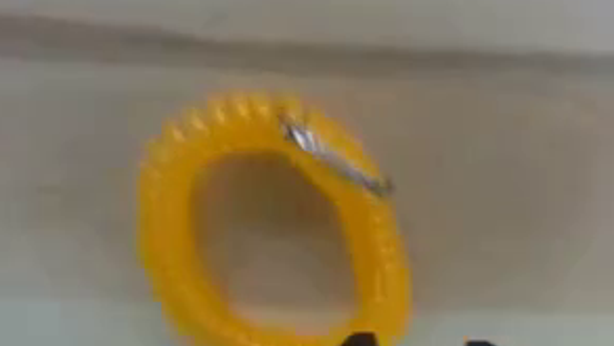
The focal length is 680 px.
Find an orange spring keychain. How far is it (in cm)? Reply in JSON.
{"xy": [248, 124], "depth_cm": 14.8}
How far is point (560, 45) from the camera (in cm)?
16.1
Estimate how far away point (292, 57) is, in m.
0.153
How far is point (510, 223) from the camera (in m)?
0.171
